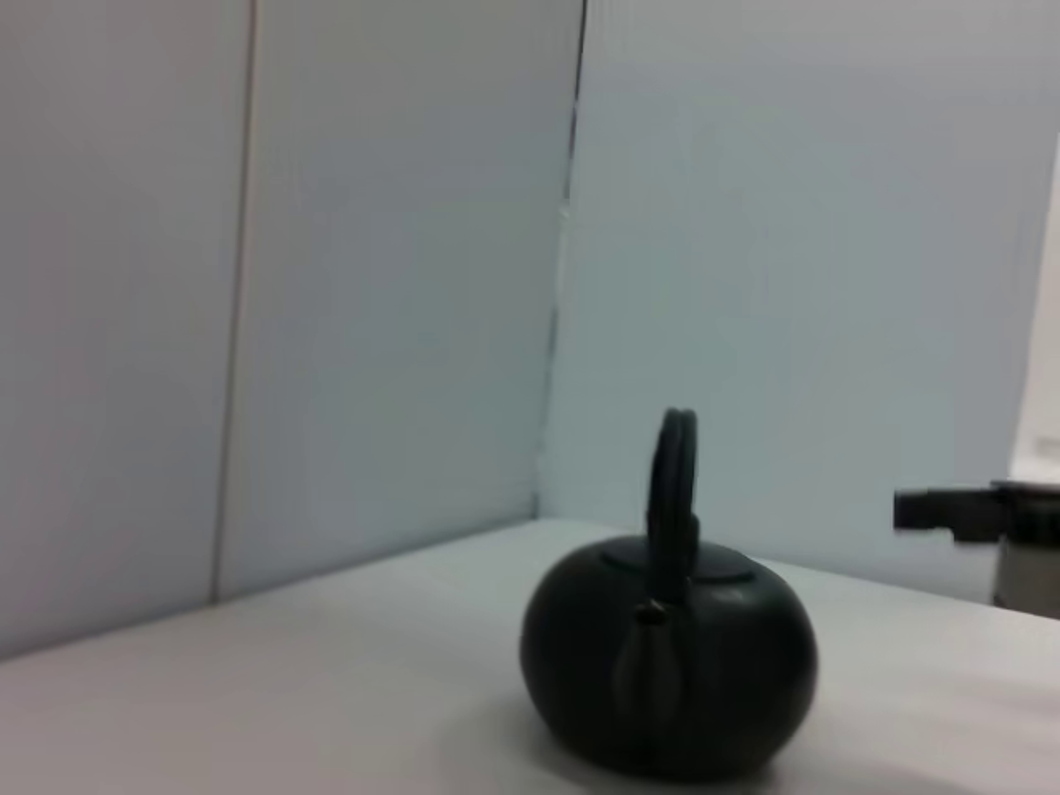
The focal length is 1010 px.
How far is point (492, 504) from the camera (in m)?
0.906
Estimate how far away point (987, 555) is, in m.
0.801
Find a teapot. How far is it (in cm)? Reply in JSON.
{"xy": [669, 658], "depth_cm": 39.8}
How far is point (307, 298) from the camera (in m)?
0.666
